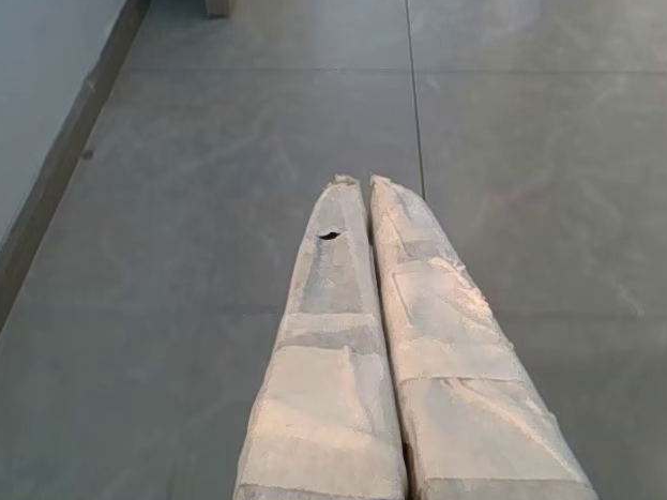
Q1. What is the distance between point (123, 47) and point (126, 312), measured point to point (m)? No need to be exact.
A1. 0.71 m

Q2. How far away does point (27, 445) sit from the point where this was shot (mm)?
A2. It's roughly 832 mm from the lens.

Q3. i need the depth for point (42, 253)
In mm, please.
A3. Roughly 1056 mm.

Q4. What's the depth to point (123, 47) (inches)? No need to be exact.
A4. 57 in.

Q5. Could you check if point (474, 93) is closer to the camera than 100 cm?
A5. nope

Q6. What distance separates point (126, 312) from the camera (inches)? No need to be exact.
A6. About 38 in.

